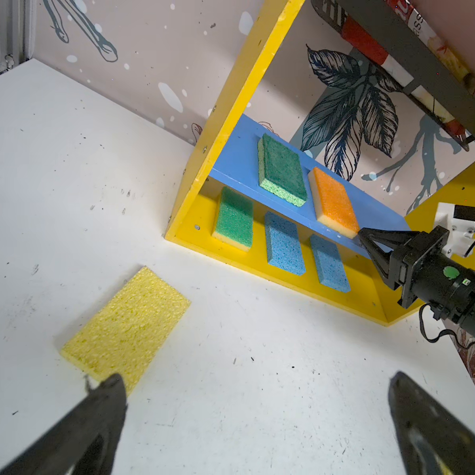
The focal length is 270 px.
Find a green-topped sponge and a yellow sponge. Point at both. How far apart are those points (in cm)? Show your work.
Green-topped sponge: pixel (232, 230), depth ≈ 45.3 cm
Yellow sponge: pixel (119, 342), depth ≈ 27.7 cm
Offset across the image ≈ 15.0 cm
Depth offset = 45.3 - 27.7 = 17.6 cm
Distance = sqrt(offset across the image^2 + depth offset^2) = sqrt(15.0^2 + 17.6^2) = 23.1 cm
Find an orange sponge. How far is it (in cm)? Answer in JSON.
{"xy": [335, 215], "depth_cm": 39.6}
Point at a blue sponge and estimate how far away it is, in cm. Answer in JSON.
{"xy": [282, 241], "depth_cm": 52.1}
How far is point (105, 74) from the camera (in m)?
0.542
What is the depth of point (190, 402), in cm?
29.4
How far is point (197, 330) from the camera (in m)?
0.349
